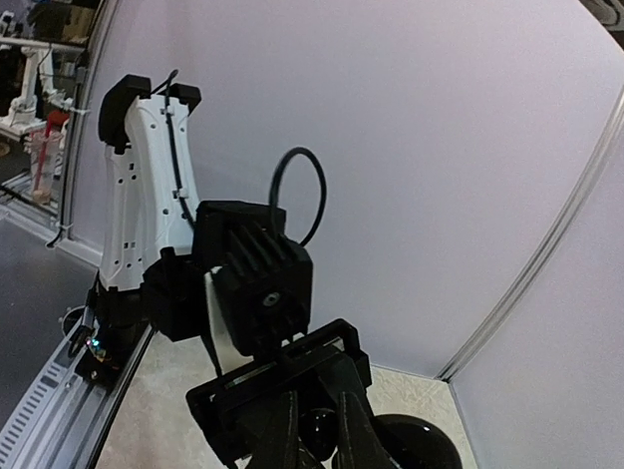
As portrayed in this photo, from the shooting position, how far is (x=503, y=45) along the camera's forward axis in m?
0.496

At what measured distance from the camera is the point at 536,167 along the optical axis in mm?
596

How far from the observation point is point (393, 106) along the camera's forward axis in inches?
21.83

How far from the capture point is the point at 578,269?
559 mm

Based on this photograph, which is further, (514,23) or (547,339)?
(547,339)

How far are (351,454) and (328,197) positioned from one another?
575mm

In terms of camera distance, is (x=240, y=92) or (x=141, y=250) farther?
(x=240, y=92)

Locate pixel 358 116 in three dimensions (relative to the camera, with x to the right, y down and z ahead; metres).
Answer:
(0.080, -0.204, 0.563)

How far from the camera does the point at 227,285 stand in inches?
4.31

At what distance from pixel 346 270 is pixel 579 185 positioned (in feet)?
1.878

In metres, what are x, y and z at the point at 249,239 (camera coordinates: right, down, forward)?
(-0.022, 0.002, 0.120)

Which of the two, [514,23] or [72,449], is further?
[514,23]

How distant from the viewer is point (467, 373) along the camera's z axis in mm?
766

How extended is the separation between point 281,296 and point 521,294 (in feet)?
2.541

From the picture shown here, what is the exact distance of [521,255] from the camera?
0.686m

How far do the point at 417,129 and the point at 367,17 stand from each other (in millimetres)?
217

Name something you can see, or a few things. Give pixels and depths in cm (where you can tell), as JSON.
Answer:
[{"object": "small glossy black earbud", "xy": [320, 432], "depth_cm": 8.2}, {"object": "lid", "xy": [416, 448]}]

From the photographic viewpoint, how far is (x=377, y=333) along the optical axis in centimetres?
77.0
